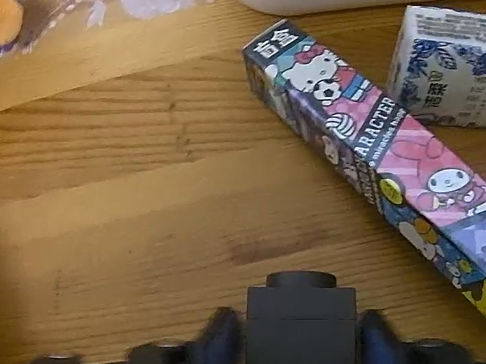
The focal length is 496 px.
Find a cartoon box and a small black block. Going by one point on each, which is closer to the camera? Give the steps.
Cartoon box: at (408, 194), depth ≈ 14.9 cm
Small black block: at (300, 360), depth ≈ 12.4 cm
Compare the depths: 12.4 < 14.9
Closer: small black block
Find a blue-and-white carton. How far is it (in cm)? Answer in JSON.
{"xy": [481, 78], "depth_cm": 16.3}
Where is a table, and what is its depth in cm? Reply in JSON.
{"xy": [70, 194], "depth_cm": 18.1}
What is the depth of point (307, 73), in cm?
16.8
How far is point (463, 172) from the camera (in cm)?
15.0
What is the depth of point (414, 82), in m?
0.168
